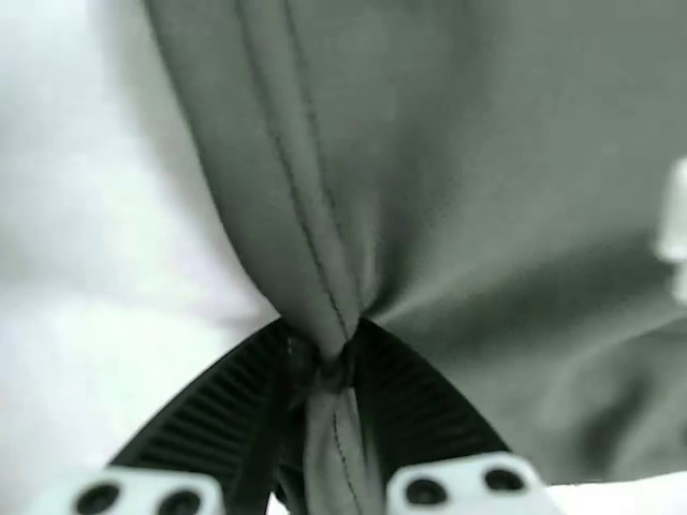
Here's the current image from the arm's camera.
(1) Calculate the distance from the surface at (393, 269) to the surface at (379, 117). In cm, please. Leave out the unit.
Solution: 3.9
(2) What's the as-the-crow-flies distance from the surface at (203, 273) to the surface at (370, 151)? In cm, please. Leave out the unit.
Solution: 5.0
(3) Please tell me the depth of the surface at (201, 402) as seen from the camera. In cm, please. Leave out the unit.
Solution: 9.4
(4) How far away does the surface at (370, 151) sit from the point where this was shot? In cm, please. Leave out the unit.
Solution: 11.6
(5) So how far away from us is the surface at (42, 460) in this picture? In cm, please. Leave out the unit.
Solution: 14.6
